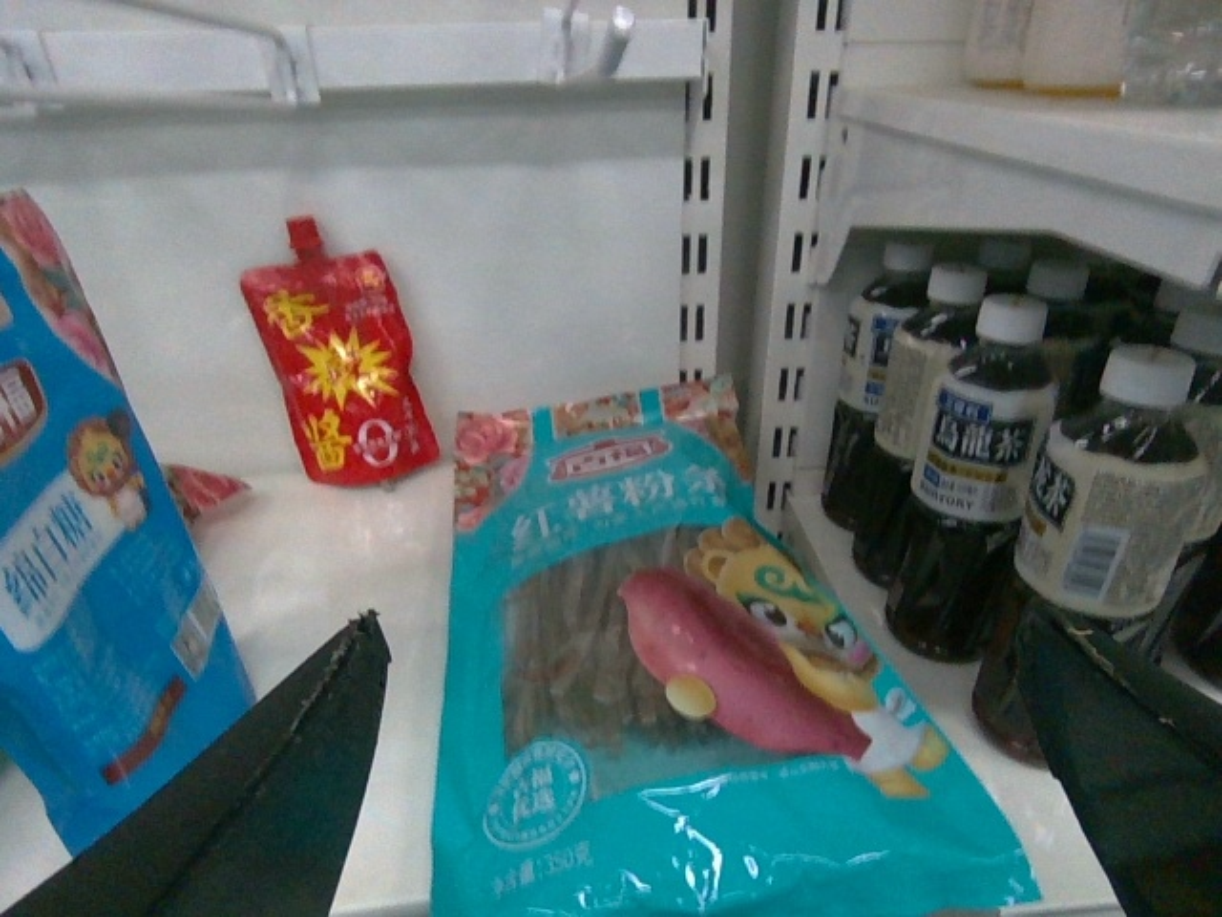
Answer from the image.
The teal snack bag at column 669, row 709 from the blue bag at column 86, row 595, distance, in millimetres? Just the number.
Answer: 214
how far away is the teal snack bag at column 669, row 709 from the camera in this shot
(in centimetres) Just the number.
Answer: 30.0
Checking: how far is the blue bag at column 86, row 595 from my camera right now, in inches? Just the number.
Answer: 10.5
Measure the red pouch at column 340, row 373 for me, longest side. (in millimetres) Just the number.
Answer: 176
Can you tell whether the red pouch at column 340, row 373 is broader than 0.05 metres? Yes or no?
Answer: yes
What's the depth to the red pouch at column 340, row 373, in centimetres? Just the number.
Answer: 50.2
